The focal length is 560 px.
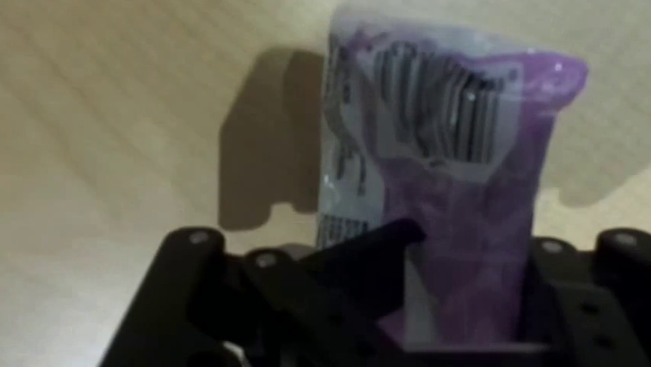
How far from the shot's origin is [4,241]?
0.160 metres

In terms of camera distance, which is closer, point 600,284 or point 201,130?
point 600,284

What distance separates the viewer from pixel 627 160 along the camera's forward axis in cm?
17.8

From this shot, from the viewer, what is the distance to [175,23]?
154 mm

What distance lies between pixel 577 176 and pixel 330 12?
3.60 inches

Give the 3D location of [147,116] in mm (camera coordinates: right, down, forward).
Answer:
(-51, -19, 158)

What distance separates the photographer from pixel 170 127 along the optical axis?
0.160 metres

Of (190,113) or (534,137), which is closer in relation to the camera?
(534,137)

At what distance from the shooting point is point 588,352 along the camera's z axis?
88 millimetres

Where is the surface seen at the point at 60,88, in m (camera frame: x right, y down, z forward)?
(-0.074, -0.026, 0.154)

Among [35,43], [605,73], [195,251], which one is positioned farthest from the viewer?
[605,73]

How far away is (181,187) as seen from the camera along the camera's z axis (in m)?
0.163

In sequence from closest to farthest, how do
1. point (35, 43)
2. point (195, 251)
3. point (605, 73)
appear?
point (195, 251)
point (35, 43)
point (605, 73)

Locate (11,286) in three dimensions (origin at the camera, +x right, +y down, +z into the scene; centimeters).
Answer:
(-9.2, 3.0, 16.3)

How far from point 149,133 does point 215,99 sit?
0.021 metres

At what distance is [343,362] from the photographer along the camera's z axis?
86mm

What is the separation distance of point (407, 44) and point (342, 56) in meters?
0.016

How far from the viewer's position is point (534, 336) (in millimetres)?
121

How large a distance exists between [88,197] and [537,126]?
121mm

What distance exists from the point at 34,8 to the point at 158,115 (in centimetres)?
4.3

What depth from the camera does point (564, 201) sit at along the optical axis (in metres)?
0.178

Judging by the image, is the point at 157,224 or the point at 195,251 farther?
the point at 157,224

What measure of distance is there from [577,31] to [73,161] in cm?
15.2
